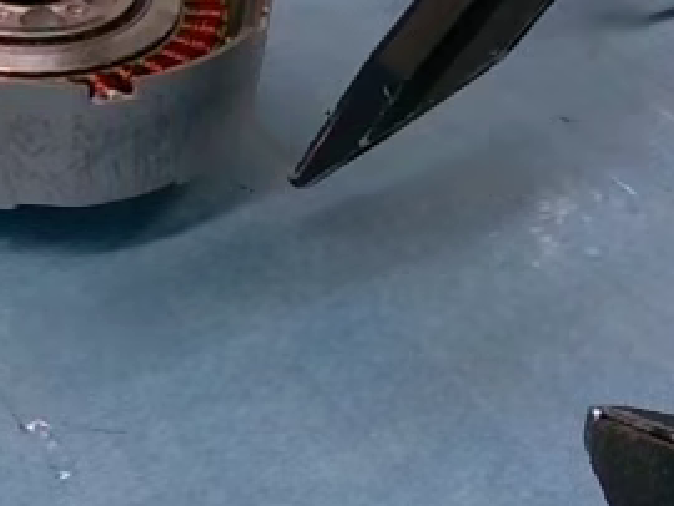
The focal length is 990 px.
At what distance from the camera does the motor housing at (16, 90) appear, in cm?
About 15.2 cm from the camera.
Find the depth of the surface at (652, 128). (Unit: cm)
25.9 cm from the camera.
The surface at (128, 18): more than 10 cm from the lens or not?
Yes
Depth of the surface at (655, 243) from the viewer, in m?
It's roughly 0.223 m from the lens.
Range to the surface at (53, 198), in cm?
Depth: 16.7 cm.
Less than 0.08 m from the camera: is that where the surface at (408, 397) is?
No
